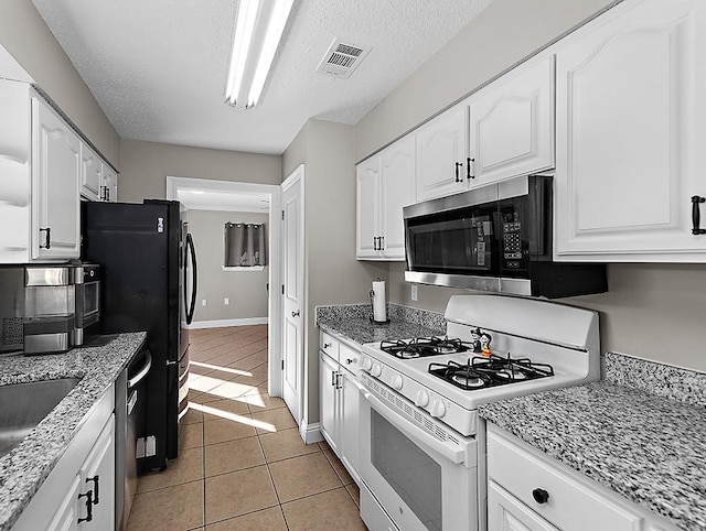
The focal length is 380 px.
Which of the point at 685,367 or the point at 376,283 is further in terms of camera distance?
the point at 376,283

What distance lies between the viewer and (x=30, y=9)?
62.4 inches

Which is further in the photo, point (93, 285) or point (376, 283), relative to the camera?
point (376, 283)

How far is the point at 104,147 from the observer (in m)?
2.78

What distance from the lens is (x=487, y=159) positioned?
1.65m

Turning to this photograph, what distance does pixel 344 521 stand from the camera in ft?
6.54

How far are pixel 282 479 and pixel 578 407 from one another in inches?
73.7

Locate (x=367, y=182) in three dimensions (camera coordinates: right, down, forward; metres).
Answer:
(0.11, -0.61, 2.77)

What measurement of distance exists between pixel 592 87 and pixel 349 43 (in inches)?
47.7

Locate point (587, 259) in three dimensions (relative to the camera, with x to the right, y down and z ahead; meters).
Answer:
(0.78, -0.02, 1.25)

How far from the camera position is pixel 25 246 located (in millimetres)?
1676

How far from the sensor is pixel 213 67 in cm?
217

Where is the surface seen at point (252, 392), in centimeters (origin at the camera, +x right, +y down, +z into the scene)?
(-104, 131, 389)

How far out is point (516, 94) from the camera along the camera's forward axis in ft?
4.93

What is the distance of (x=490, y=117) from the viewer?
1.63 m

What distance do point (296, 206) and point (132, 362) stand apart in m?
1.68

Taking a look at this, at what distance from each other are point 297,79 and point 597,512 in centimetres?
239

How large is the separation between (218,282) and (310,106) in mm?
5383

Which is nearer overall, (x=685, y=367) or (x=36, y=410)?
(x=685, y=367)

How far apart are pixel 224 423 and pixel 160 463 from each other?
0.74 m

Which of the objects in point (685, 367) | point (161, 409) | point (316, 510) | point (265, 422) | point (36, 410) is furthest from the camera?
point (265, 422)

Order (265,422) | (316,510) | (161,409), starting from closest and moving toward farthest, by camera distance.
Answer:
1. (316,510)
2. (161,409)
3. (265,422)

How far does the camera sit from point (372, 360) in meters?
1.86
